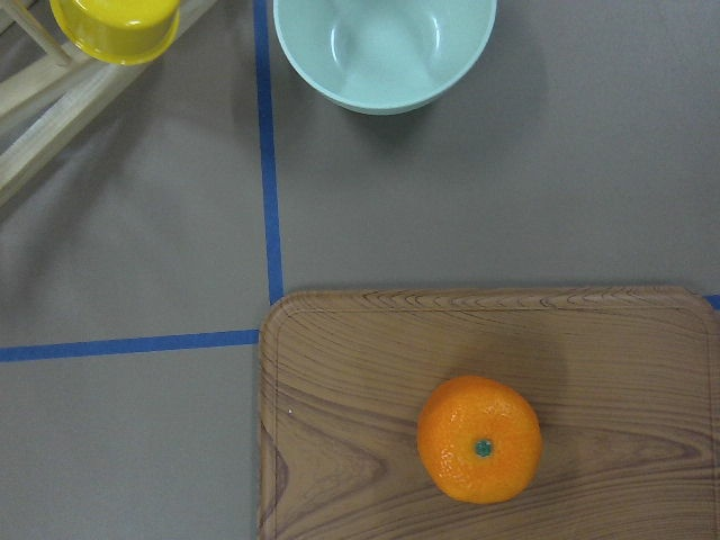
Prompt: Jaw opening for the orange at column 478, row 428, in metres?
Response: roughly 0.068 m

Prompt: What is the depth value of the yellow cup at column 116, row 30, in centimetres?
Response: roughly 28.6 cm

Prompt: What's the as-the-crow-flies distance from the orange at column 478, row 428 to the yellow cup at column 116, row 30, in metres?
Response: roughly 0.294 m

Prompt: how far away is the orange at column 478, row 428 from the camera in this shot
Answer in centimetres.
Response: roughly 28.6 cm

